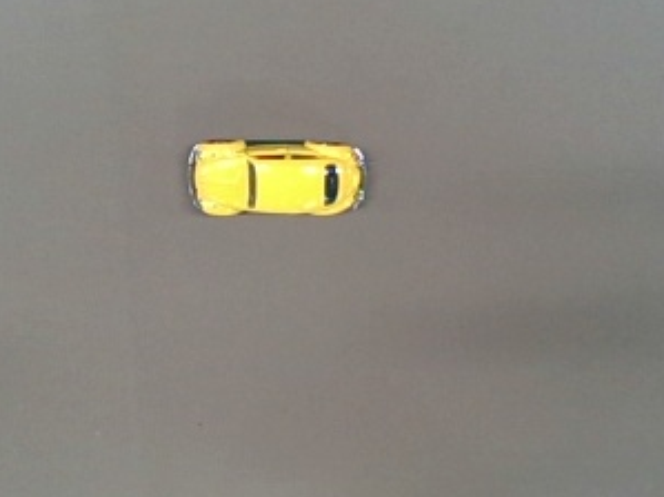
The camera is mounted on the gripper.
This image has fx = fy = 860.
Operator: To grasp the car at x=276, y=180, what opening width is needed? A rough figure will do.
Robot: about 5 cm
Operator: how big is the car at x=276, y=180 lengthwise
A rough figure will do.
Robot: about 11 cm
Operator: Checking: how far is the car at x=276, y=180 from my camera right now? A rough figure will do.
Robot: about 53 cm
